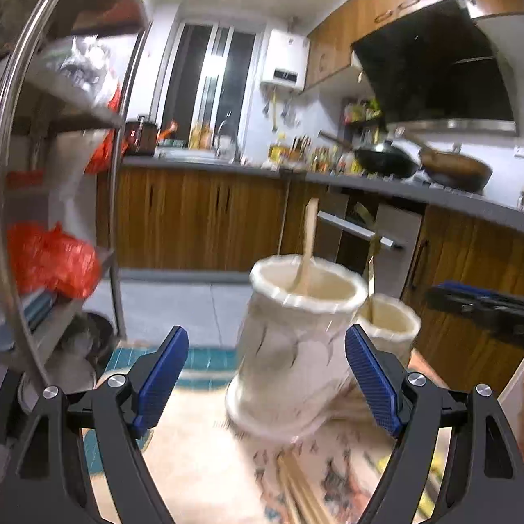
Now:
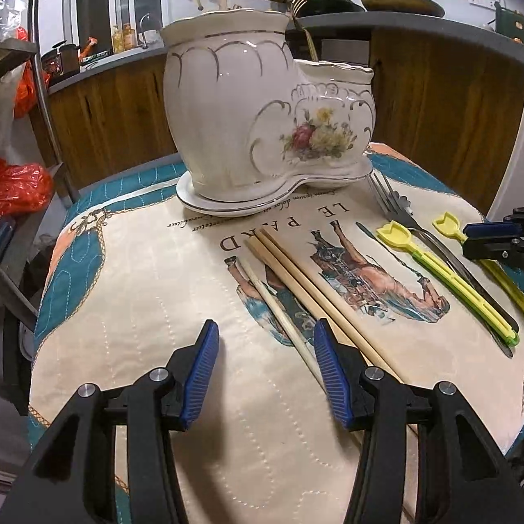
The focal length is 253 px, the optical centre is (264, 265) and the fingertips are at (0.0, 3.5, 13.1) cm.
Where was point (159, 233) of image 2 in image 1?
[203, 429]
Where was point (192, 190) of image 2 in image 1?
[239, 402]
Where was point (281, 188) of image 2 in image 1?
[314, 423]
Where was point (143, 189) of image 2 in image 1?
[195, 372]
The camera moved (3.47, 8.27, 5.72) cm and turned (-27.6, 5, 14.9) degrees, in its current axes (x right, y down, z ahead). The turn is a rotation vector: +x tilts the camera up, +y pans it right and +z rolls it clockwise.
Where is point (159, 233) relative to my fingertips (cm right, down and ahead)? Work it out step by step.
In image 1: (203, 429)
Lens distortion: too large to triangulate
Depth by eye: about 18.4 cm
Right of the camera: about -8.2 cm
Down from the camera: about -2.4 cm
Offset = (right, down, depth) - fingertips = (-8.2, -2.4, 18.4) - (0.0, 3.5, 13.1) = (-8.2, -5.9, 5.3) cm
If I closed now, would that point be between the fingertips? no
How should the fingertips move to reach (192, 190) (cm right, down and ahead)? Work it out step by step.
In image 1: (239, 402)
Lens distortion: too large to triangulate
Depth by eye: about 18.9 cm
Right of the camera: about -5.8 cm
Down from the camera: about -5.9 cm
Offset = (right, down, depth) - fingertips = (-5.8, -5.9, 18.9) - (0.0, 3.5, 13.1) = (-5.8, -9.4, 5.8) cm
If I closed now, would that point be between the fingertips? no
